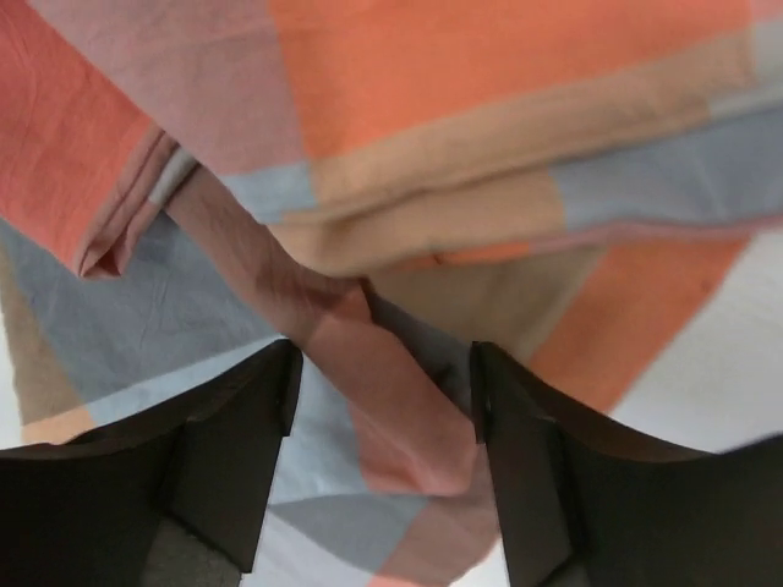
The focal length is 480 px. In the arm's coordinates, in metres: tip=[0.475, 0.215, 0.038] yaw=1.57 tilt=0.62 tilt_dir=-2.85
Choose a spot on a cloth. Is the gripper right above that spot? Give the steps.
Cloth: pixel (404, 404)
Spot straight below the gripper: (383, 351)
Error right in the image: about 0.008 m
Error up in the image: about -0.014 m
Image right, in the arm's axes = (cos(yaw), sin(yaw)) = (cos(1.57), sin(1.57)) = (0.001, 1.000)
Image up, in the arm's axes = (-sin(yaw), cos(yaw)) = (-1.000, 0.001)
Move = error right * image right + error up * image up = 0.008 * (0.001, 1.000) + (-0.014) * (-1.000, 0.001) = (0.014, 0.008) m
Target = tip + move = (0.475, 0.215) + (0.014, 0.008) = (0.489, 0.223) m
Length of the move = sqrt(0.014^2 + 0.008^2) = 0.016 m
Lined up (within 0.02 m)? 0.016 < 0.02, so yes
